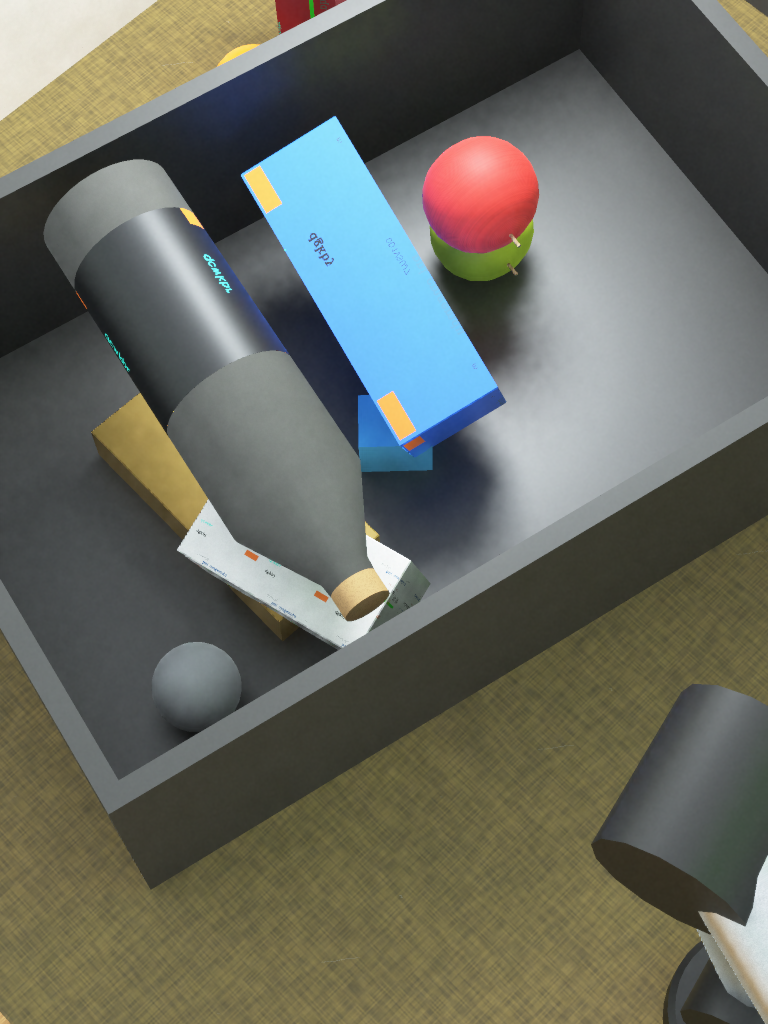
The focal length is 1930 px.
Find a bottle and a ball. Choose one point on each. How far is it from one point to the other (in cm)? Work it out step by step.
Bottle: pixel (217, 377), depth ≈ 111.8 cm
Ball: pixel (196, 686), depth ≈ 119.1 cm
Offset in the image plane ≈ 18.7 cm
Depth offset = 119.1 − 111.8 = 7.3 cm
Distance = √(offset in the image plane² + depth offset²) = √(18.7² + 7.3²) = 20.1 cm
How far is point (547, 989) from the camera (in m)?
1.17
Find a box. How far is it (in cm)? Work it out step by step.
Position in the image: (373, 288)
Edge pixels: (287, 146), (457, 431)
Size in the image = √((457 − 287)² + (431 − 146)²) = 332 px
Physical size ≈ 21.4 cm
Depth = focal length × physical size ÷ size in the image = 1930 × 21.4 ÷ 332 = 124.4 cm
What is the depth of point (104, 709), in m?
1.24
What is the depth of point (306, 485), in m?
1.10
